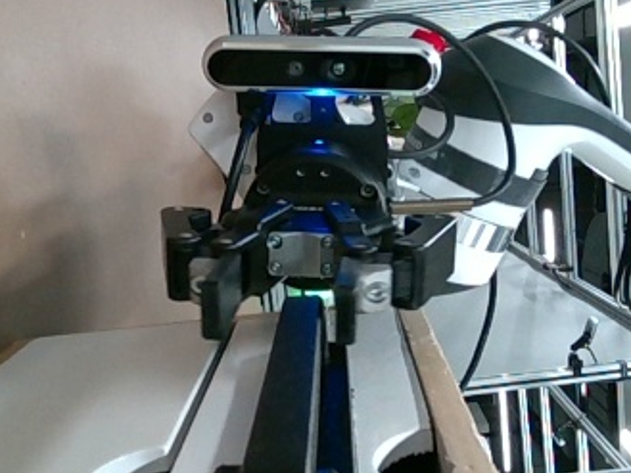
Q1. How far off is the black bar at [288, 414] from whoever took this picture? Use m. Not visible? Then just say "NOT_FOUND".
A1. 0.167

Q2. depth of the spot at pixel [123, 87]
Use m.
A2. 0.654

Q3. Distance from camera: which is greater, the spot at pixel [217, 156] or the spot at pixel [4, 466]?
A3. spot at pixel [217, 156]

